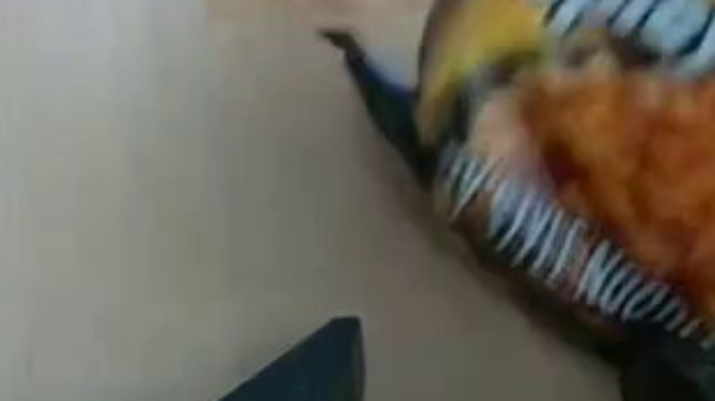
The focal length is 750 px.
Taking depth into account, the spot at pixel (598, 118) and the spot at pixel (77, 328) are 7 cm apart.
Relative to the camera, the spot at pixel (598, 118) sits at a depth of 8 cm.
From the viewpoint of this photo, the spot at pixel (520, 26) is 9 cm away.
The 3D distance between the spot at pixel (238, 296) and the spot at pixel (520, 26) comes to 5 cm.
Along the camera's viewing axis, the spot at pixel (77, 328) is 10 cm out.
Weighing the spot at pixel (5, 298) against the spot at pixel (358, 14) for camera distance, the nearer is the spot at pixel (5, 298).
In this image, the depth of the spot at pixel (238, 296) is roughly 10 cm.
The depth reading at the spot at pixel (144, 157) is 11 cm.
